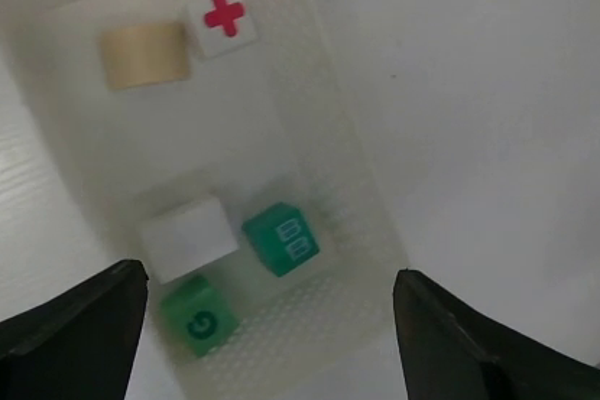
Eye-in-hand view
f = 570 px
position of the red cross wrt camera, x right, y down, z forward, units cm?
(-3.3, -9.8, 28.4)
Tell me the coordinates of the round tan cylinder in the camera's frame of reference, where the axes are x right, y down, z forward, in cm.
(-7.2, -8.0, 28.3)
